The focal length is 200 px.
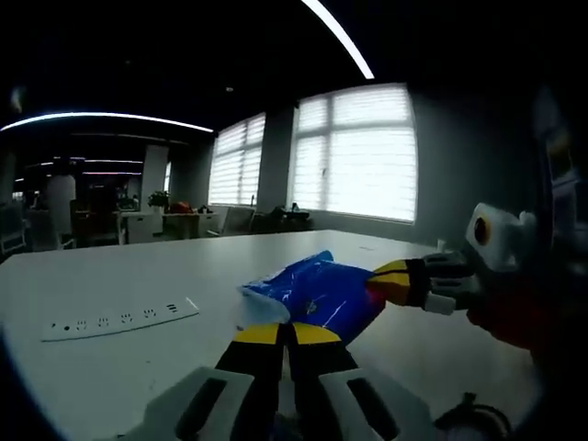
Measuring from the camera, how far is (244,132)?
10.895 feet

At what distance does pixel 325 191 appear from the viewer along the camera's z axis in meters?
2.41

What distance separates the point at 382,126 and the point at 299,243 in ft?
6.22

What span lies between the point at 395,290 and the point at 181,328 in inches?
10.54

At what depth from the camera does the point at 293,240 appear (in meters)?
1.06

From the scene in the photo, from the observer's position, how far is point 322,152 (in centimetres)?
238.8

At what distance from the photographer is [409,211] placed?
5.882ft

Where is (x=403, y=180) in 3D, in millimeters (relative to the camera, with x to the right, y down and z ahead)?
(1208, -560, 1801)

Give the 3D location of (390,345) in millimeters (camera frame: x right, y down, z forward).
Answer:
(137, 156, 210)

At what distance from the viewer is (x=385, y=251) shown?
3.035ft

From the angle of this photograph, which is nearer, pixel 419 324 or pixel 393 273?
pixel 393 273

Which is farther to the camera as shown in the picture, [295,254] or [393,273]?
[295,254]

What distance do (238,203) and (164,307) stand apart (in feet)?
10.99

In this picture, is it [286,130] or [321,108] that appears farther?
[286,130]

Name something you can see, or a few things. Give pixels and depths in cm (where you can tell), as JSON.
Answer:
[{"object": "white power strip", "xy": [119, 318]}, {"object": "blue bag", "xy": [317, 296], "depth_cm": 16.2}, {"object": "white counter", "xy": [138, 276], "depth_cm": 34.1}]

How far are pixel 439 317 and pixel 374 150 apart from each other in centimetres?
214.8

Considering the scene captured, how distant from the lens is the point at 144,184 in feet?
12.38

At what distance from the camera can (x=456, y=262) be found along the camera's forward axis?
15.2 cm
